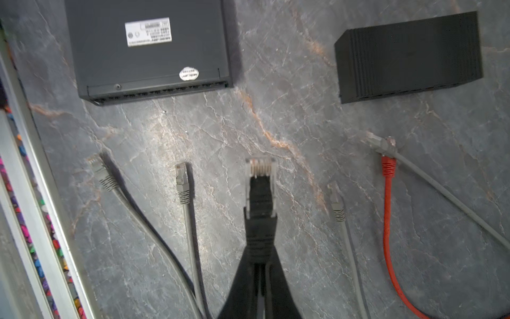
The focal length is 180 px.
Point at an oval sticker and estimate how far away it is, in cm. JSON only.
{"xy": [188, 74], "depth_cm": 18.6}
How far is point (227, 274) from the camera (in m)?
0.22
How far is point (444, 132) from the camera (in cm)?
21.7
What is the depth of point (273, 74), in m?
0.21
